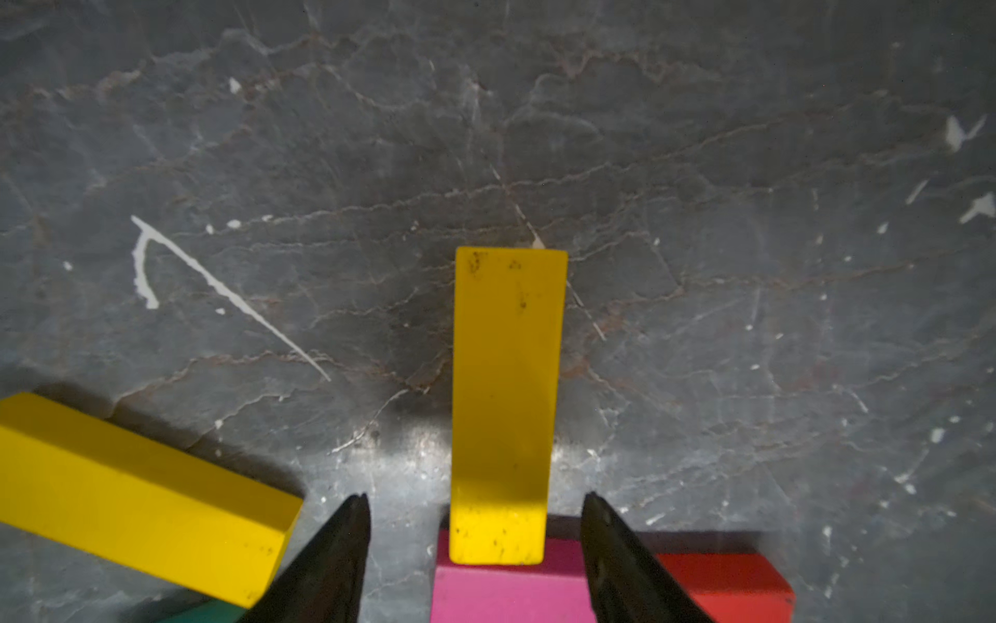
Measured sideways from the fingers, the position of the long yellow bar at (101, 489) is 11.1cm left.
